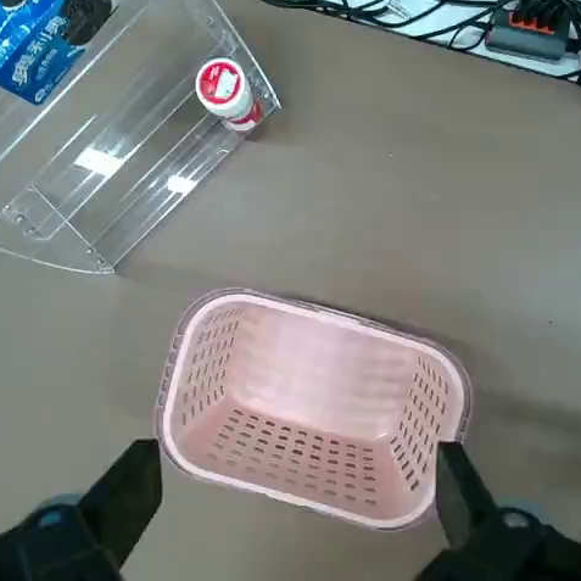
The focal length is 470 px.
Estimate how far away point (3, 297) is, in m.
0.64
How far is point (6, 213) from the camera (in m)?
0.63
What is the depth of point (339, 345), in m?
0.62
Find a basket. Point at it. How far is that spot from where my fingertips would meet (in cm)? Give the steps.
Where the fingertips would meet: at (301, 448), depth: about 15.6 cm
Basket: at (217, 327), depth: about 53.8 cm
Forward = object depth - fingertip depth = 53.8 - 15.6 = 38.2 cm
Right of the fingertips: about -11.5 cm
Down from the fingertips: about -1.5 cm
Distance = sqrt(forward^2 + right^2 + down^2) = sqrt(38.2^2 + (-11.5)^2 + (-1.5)^2) = 39.9 cm
